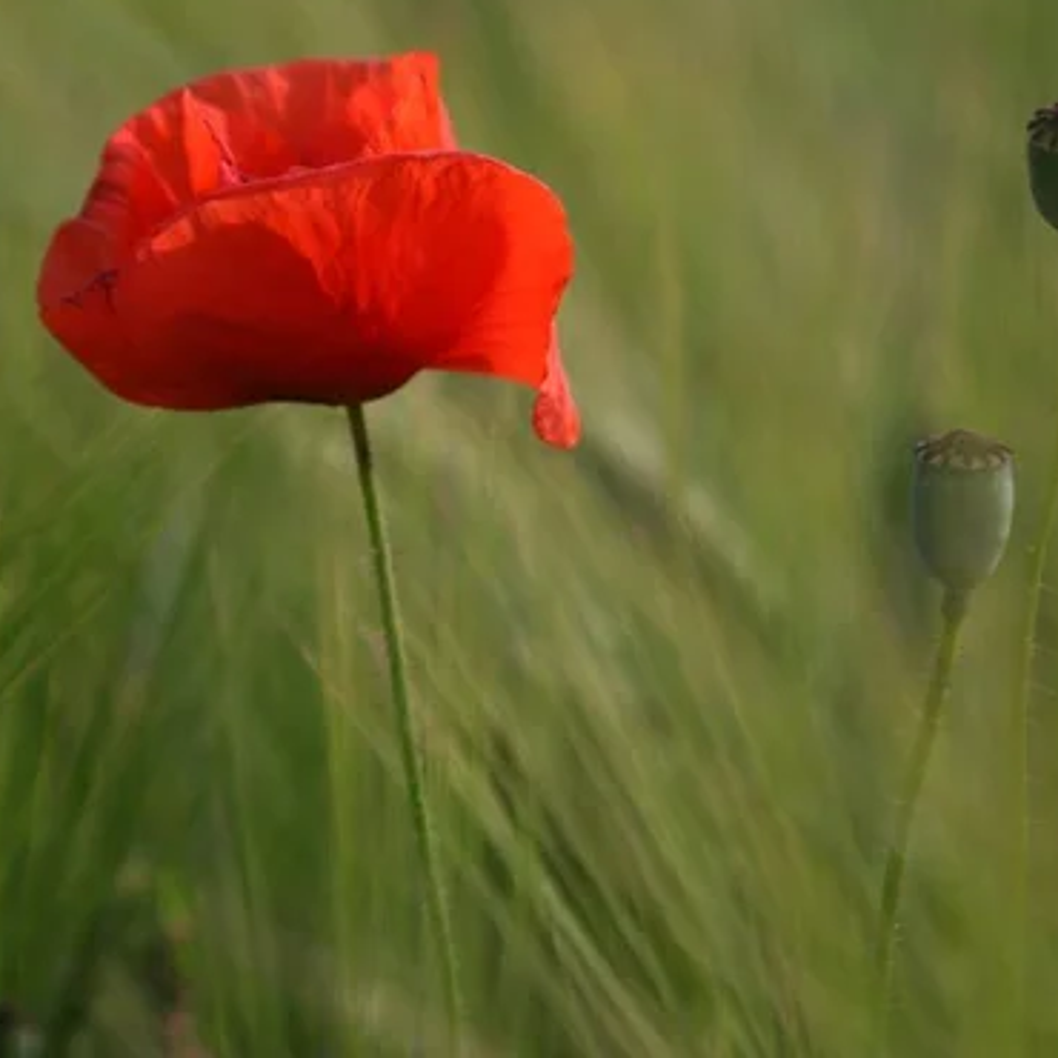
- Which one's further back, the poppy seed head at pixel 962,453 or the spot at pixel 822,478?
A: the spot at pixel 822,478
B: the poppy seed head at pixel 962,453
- A
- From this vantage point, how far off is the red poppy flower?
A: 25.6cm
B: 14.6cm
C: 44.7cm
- C
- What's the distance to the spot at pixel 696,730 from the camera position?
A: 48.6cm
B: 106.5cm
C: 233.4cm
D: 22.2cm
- A
